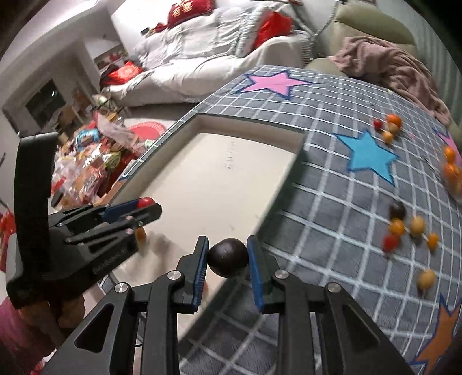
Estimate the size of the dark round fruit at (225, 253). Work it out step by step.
Physical span ~ 2.3 cm
Edges: (217, 243), (239, 271)
Apparent span = sqrt((239 - 217)**2 + (271 - 243)**2) = 36 px
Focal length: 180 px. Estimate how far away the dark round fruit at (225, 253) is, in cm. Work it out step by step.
Depth = focal length * physical span / apparent span = 180 * 2.3 / 36 = 11.5 cm
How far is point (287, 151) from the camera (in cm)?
24.5
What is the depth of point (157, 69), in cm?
139.5
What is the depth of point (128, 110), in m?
2.25
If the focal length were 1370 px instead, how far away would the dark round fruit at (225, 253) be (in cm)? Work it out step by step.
Depth = focal length * physical span / apparent span = 1370 * 2.3 / 36 = 87.5 cm
